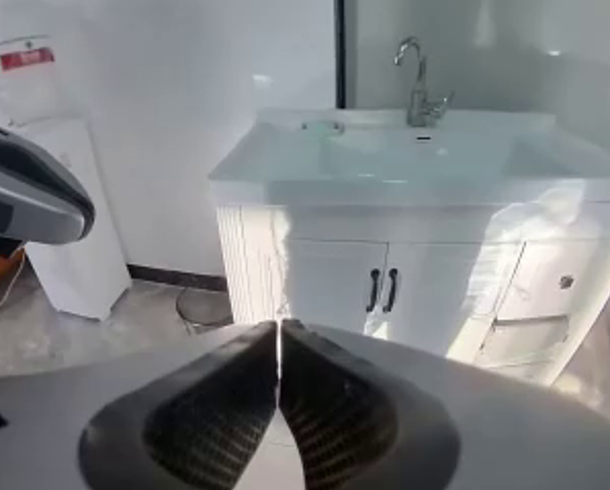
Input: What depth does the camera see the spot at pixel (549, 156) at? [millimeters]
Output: 668 mm
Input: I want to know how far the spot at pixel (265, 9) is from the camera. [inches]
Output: 27.7 in
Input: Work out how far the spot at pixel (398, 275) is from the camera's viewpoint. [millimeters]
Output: 637 mm
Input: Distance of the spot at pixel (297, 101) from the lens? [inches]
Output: 34.1 in
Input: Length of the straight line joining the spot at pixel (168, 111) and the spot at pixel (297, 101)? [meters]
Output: 0.446 m
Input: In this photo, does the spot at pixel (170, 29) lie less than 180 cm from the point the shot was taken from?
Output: yes
